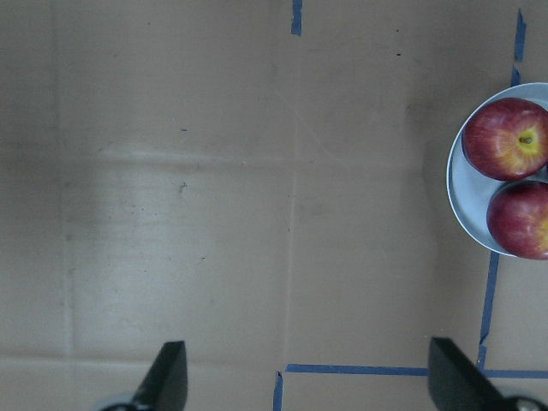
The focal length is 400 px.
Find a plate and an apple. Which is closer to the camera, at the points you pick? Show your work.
Plate: at (471, 190), depth ≈ 42.8 cm
Apple: at (505, 137), depth ≈ 36.0 cm
Comparison: 36.0 < 42.8
Closer to the camera: apple
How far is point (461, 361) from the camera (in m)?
0.124
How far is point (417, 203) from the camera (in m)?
0.437
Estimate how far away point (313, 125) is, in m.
0.424
